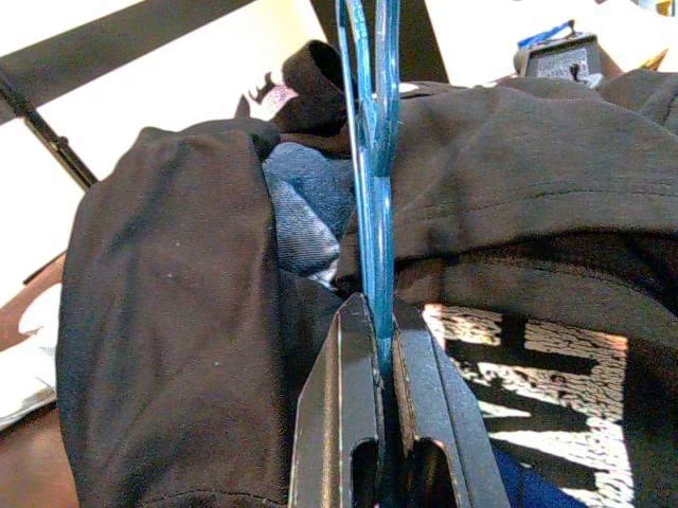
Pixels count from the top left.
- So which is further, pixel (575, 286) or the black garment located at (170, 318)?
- The black garment located at (170, 318)
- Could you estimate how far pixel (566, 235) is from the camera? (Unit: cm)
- ~11.1 centimeters
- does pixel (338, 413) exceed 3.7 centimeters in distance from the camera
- Yes
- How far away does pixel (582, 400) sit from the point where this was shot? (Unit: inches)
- ~4.7 inches
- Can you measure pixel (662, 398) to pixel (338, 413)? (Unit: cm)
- ~10.0 centimeters
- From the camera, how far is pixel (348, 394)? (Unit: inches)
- ~2.8 inches
